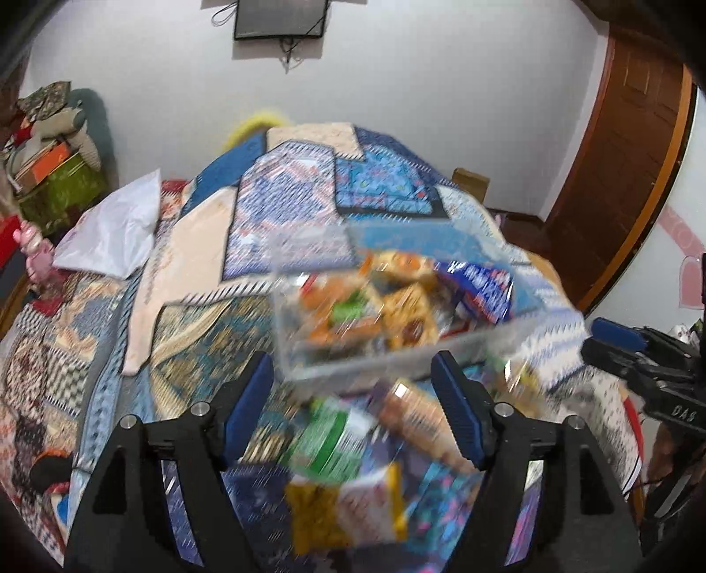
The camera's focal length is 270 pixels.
The image puts the spot at (553, 408) at a depth of 21.4 cm.
The direct distance between the spot at (403, 309) and the spot at (557, 278) works out to 39.3 cm.
Given the spot at (466, 277) and the spot at (557, 278), the farther one from the lens is the spot at (557, 278).
Measured point to point, the spot at (332, 144) and the spot at (553, 408) are 59.0 cm apart.
Of the pair the spot at (403, 309) and the spot at (332, 144), the one farther out is the spot at (332, 144).
The spot at (421, 267) lies at roughly 27.9 cm from the camera.
